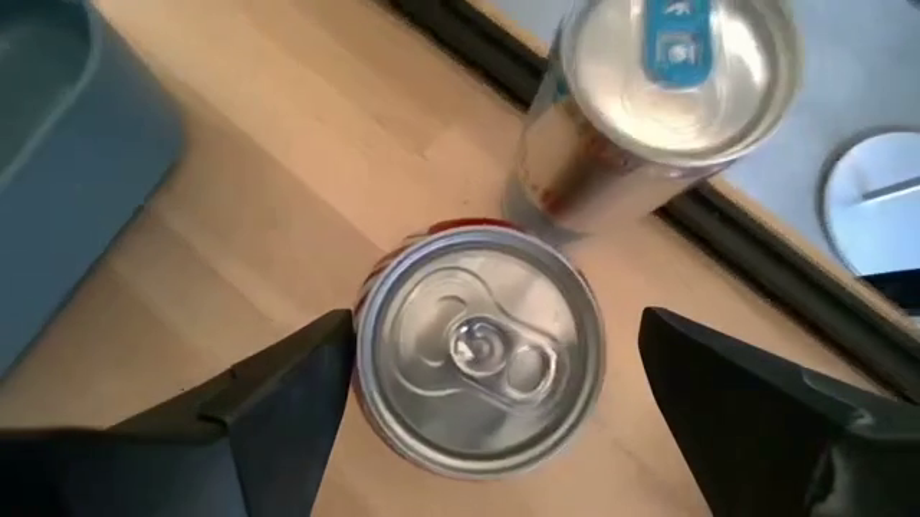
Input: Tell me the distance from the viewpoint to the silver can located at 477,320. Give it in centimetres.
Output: It's roughly 10.6 centimetres from the lens.
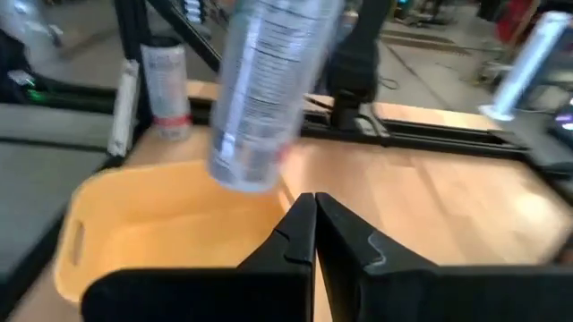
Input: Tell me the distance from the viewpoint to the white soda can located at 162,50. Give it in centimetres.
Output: It's roughly 40.7 centimetres from the lens.
